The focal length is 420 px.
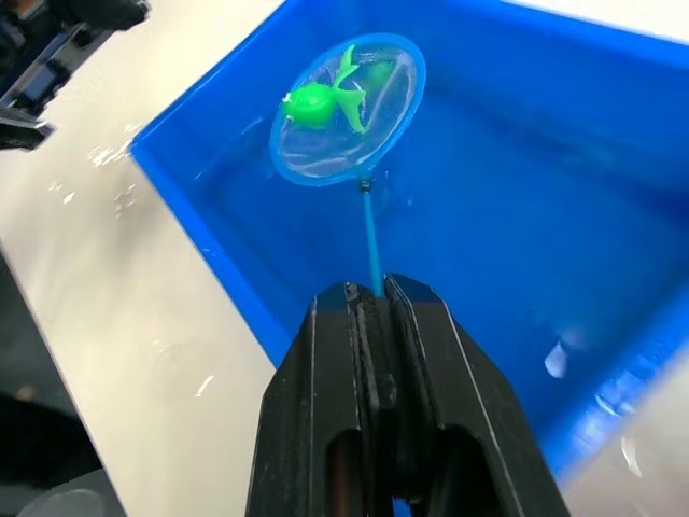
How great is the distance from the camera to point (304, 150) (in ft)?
0.622

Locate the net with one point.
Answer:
[347,108]

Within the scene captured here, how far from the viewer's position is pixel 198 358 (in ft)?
0.857

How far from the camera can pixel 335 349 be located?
0.065 meters

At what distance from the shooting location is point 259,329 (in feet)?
0.570

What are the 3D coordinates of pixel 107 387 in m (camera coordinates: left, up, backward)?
(0.160, -0.089, -0.281)

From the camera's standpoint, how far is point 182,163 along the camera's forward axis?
0.973 ft

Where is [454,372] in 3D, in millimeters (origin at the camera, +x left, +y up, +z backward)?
(-16, -17, -61)

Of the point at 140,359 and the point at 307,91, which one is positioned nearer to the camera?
the point at 307,91

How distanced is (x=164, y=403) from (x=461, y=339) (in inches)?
9.55

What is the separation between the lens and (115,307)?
31.6 cm

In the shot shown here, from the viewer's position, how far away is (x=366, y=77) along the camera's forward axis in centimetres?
18.6

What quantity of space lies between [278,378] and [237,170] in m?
0.272

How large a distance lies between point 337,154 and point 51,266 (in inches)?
12.97

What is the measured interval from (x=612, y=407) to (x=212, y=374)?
0.677ft

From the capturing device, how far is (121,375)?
0.922 ft

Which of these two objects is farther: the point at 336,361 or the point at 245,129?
the point at 245,129

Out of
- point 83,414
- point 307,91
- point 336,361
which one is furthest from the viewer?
point 83,414
